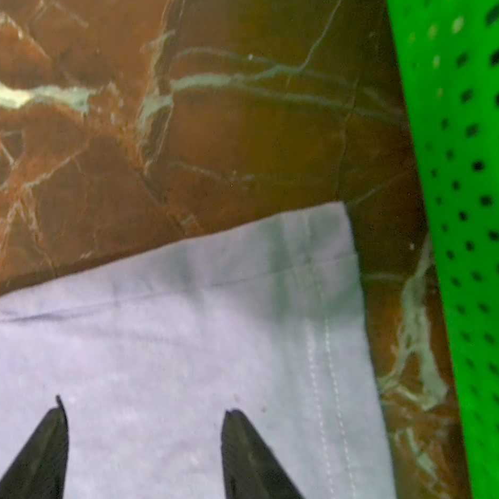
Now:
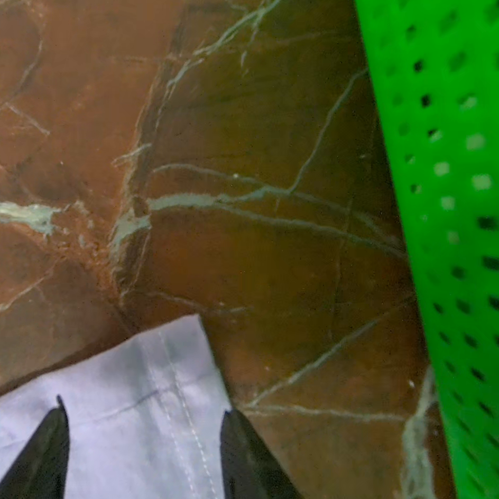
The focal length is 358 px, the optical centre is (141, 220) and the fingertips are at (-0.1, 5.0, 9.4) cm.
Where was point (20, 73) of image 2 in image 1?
out of view
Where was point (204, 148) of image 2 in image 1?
[222, 33]
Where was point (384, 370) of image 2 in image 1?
[385, 233]
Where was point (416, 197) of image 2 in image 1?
[419, 72]
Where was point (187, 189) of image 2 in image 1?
[207, 70]
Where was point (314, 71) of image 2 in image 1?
out of view
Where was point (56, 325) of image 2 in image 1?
[90, 192]
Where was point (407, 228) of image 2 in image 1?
[410, 101]
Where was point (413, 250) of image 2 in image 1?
[415, 122]
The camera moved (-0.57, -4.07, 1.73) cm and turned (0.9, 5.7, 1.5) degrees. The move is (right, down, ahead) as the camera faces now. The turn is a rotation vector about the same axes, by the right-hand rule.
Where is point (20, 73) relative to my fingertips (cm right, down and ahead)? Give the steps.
Same point in image 1: out of view, so can't triangulate
Depth: about 12.0 cm
Right of the camera: about -4.1 cm
Down from the camera: about -4.6 cm
Offset = (right, down, depth) - fingertips = (-4.1, -4.6, 12.0) - (-0.1, 5.0, 9.4) = (-4.0, -9.6, 2.6) cm
If I closed now, would that point be between the fingertips? no
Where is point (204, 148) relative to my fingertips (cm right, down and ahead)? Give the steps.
Same point in image 1: (222, 33)
Lens distortion: small
Without the rotation = (222, 33) rotated by (-0.9, -5.7, -1.5) degrees = (180, 42)
Shift in y = 42 - 148 = -106 px
Pixels from centre = 42 - 220 = -178 px
Depth = (focal length * move down - pixels from centre * move ahead) / shift = (358 * (-4.07) - (-178) * 1.73) / (-106) = (-1457.06 - (-307.94)) / (-106) = -1149.12 / (-106) = 10.8 cm
Right of the camera: about 1.9 cm
Down from the camera: about -2.0 cm
Offset = (right, down, depth) - fingertips = (1.9, -2.0, 10.8) - (-0.1, 5.0, 9.4) = (2.0, -7.0, 1.4) cm
If I closed now, would that point be between the fingertips? no
